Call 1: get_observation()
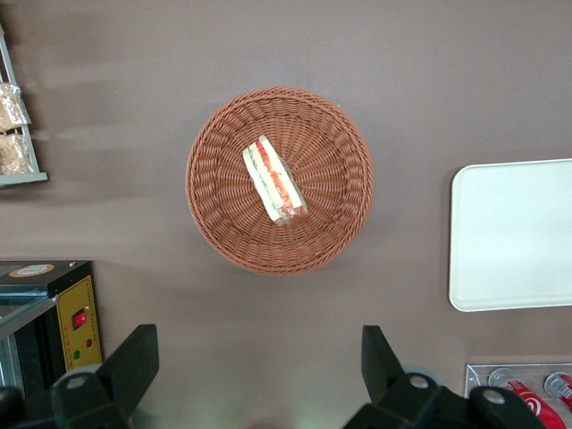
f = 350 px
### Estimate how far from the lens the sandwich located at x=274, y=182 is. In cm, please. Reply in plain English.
About 49.3 centimeters.

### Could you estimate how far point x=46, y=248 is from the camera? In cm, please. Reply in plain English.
62.2 centimeters or so.

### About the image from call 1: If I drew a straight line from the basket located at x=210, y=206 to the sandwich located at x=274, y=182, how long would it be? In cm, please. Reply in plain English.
I'd say 14.0 centimeters.

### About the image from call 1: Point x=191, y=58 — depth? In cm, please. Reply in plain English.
It's about 55.5 centimeters away.

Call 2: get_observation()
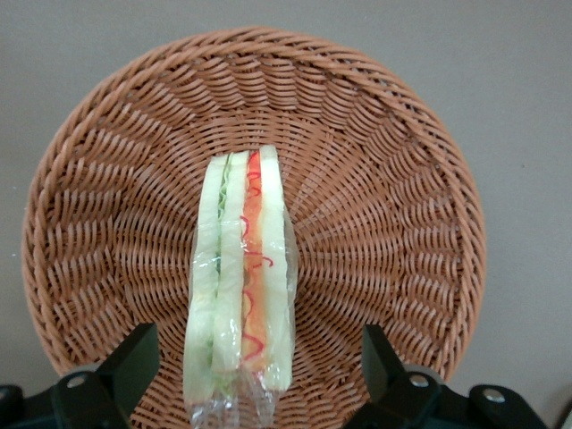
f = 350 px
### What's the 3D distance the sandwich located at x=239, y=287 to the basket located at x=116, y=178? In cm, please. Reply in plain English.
~14.0 centimeters

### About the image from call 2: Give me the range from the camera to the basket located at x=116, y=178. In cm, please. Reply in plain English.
Somewhere near 24.5 centimeters.

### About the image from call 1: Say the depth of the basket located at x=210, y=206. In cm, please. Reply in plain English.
Depth: 57.4 centimeters.

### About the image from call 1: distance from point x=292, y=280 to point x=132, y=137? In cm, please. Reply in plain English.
I get 37.0 centimeters.

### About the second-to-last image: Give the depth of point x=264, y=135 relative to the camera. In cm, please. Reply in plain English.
It's roughly 54.4 centimeters from the lens.

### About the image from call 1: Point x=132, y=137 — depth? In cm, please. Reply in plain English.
Approximately 58.1 centimeters.

